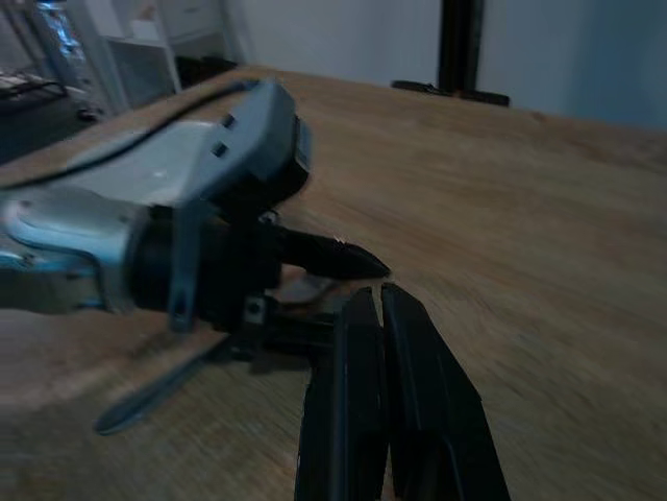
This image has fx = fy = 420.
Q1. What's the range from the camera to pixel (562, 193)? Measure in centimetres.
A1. Maybe 30.1 centimetres.

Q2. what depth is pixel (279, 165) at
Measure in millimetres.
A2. 140 millimetres.

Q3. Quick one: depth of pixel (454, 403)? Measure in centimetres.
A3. About 6.7 centimetres.

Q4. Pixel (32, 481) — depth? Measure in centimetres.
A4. 18.5 centimetres.

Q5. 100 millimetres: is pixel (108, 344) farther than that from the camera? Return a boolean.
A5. true

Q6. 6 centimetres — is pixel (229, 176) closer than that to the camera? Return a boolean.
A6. false

